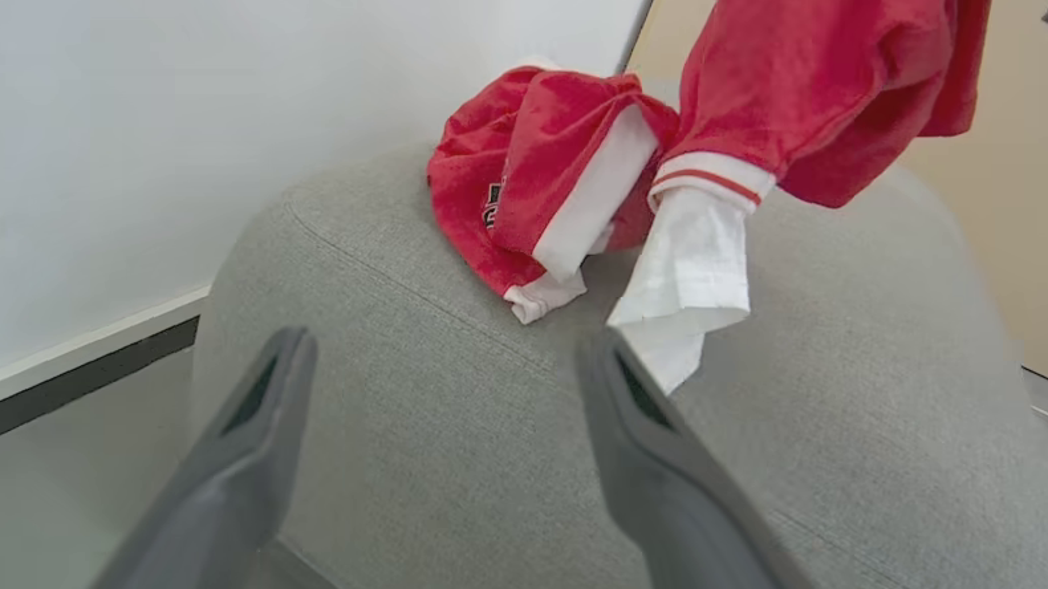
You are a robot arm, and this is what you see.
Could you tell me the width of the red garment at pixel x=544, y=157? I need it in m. Around 0.129 m across.
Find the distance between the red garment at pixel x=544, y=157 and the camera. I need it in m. Looks like 0.340 m.
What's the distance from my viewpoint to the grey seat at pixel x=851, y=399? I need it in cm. Around 34.3 cm.
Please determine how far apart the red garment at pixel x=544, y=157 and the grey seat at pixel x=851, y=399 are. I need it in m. It's about 0.210 m.
